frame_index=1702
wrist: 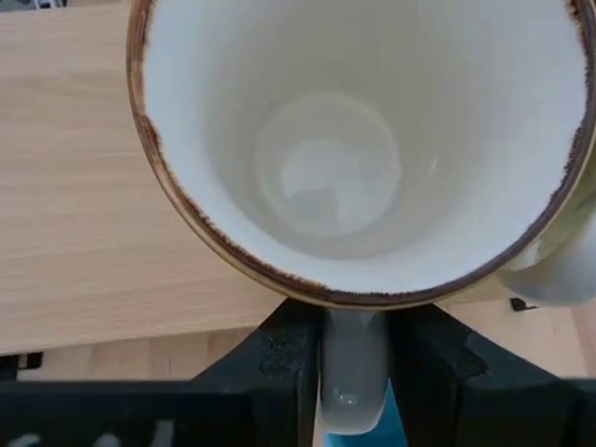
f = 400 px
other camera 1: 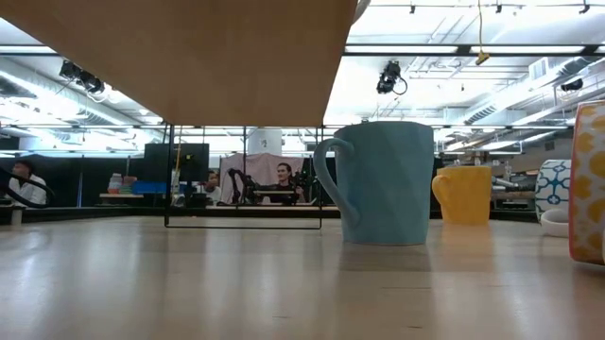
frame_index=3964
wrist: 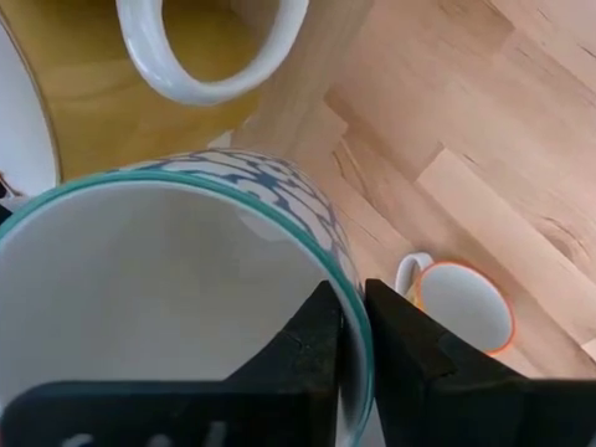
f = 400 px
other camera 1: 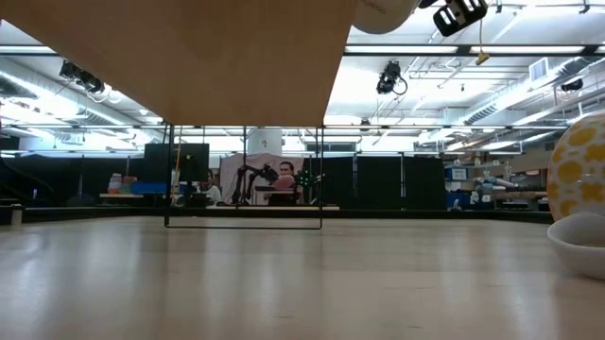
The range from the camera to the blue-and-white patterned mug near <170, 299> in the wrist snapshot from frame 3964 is 13.6 centimetres.
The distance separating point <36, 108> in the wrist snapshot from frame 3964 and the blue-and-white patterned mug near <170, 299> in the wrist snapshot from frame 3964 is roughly 9.0 centimetres.
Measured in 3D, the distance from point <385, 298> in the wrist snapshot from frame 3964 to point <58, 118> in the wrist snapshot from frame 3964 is 13.5 centimetres.
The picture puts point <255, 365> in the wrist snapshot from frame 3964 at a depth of 6.1 centimetres.
